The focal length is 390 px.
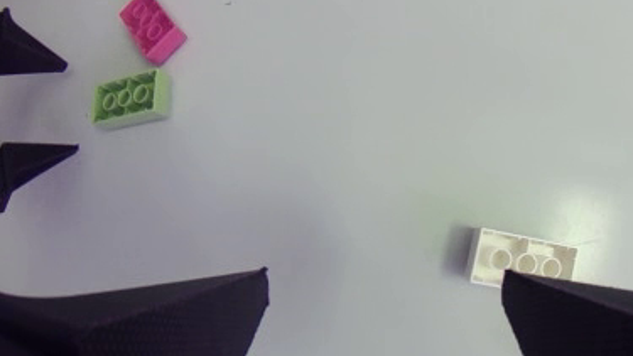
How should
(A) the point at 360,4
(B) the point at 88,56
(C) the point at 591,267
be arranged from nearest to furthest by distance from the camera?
(C) the point at 591,267, (A) the point at 360,4, (B) the point at 88,56

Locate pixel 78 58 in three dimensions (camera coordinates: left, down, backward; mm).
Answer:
(231, -110, -301)

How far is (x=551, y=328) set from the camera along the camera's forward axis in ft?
0.239

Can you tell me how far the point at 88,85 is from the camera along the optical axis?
0.959 feet

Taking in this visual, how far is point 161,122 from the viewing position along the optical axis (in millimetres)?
269

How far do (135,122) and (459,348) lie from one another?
0.273 m

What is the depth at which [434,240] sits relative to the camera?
22.0 cm

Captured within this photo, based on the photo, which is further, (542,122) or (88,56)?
(88,56)

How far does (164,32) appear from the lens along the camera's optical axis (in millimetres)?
259

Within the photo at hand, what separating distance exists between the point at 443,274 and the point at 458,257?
0.014 m

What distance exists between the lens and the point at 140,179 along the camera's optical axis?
10.51 inches

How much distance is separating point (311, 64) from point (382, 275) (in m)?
0.143

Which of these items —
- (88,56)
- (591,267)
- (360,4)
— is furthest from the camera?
(88,56)

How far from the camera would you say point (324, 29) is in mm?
251

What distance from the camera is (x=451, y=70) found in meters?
0.230

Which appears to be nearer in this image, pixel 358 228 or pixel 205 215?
pixel 358 228

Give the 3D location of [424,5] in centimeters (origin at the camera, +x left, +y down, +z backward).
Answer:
(-7.0, -11.9, -23.8)

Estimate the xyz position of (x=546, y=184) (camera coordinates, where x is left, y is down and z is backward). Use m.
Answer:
(-0.142, 0.004, -0.209)

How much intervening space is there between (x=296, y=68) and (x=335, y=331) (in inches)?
6.75

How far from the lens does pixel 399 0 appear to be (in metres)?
0.243

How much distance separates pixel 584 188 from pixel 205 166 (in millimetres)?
253

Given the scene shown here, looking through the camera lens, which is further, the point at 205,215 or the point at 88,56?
the point at 88,56

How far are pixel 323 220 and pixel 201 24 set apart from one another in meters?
0.176
